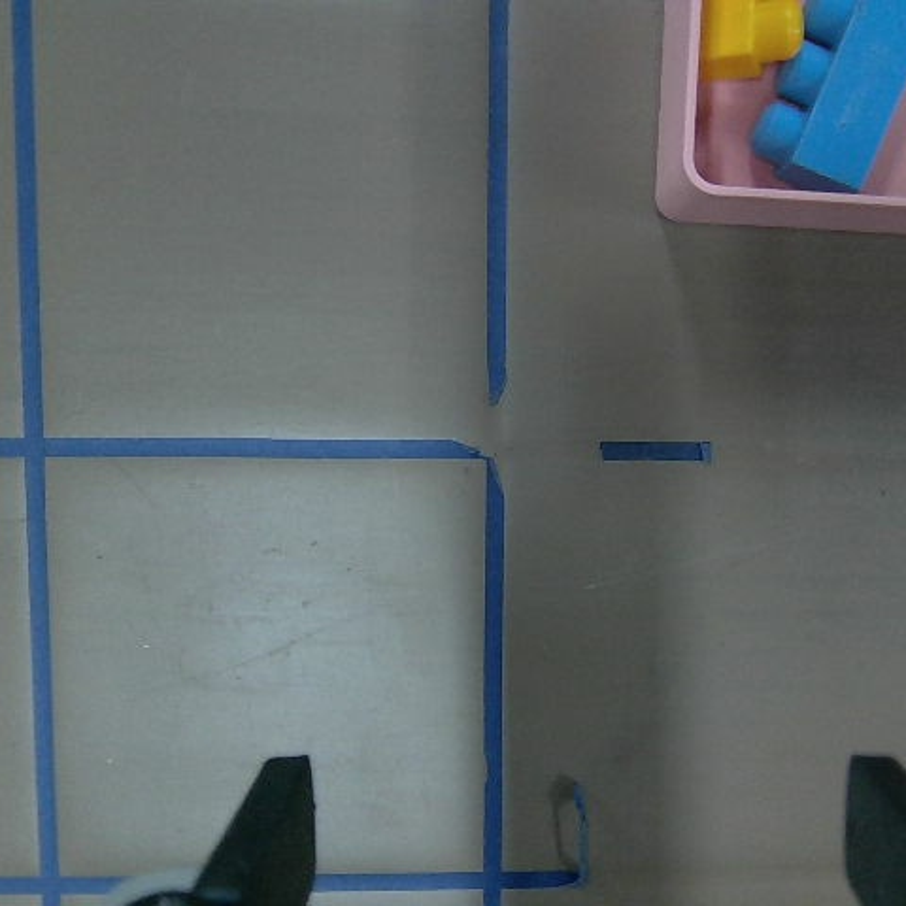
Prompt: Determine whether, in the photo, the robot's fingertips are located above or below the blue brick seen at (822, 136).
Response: below

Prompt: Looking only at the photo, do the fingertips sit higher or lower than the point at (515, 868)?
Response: higher

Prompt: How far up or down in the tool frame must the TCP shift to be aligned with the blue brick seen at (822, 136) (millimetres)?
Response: up: 182

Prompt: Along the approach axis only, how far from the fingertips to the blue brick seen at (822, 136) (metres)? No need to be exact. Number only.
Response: 0.29

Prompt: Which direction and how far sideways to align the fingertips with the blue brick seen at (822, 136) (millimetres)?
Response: right: 134

